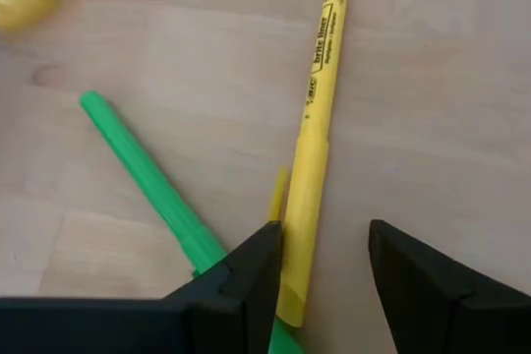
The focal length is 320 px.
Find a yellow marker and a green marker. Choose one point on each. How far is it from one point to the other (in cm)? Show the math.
Yellow marker: pixel (308, 168), depth: about 11.1 cm
Green marker: pixel (152, 184), depth: about 11.4 cm
Gap in the image plane: about 5.6 cm
Depth gap = 11.4 - 11.1 = 0.3 cm
Distance = sqrt(gap in the image plane^2 + depth gap^2) = sqrt(5.6^2 + 0.3^2) = 5.6 cm
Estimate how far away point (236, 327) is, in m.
0.054
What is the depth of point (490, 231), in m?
0.119
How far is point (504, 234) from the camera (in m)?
0.119
